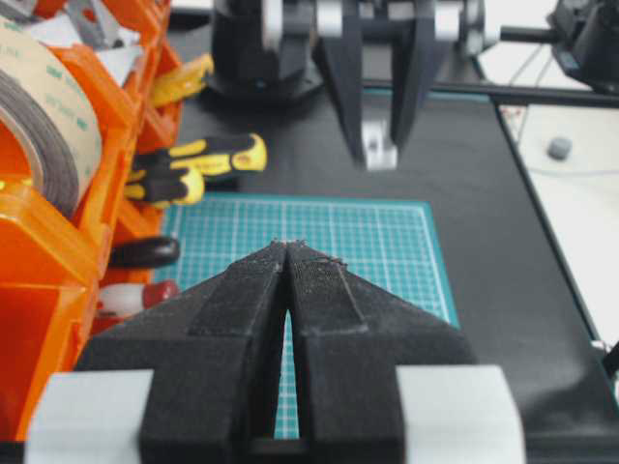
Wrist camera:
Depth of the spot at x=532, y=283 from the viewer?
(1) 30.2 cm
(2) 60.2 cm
2
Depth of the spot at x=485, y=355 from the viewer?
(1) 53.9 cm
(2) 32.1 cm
1
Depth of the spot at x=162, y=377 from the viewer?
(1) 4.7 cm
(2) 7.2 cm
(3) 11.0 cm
2
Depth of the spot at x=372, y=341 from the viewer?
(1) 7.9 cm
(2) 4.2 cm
1
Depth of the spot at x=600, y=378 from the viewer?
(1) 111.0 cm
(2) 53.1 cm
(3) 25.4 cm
2
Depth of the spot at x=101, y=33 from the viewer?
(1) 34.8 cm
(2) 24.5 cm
1
